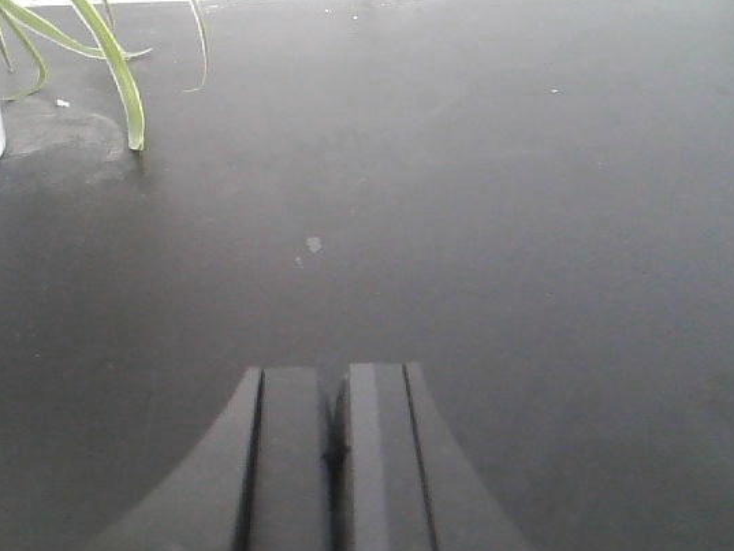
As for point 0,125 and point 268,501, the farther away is point 0,125.
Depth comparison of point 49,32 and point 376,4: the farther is point 376,4.
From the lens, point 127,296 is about 344 millimeters away.
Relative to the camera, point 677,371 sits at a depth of 303 millimeters.
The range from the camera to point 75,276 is 356 millimeters.
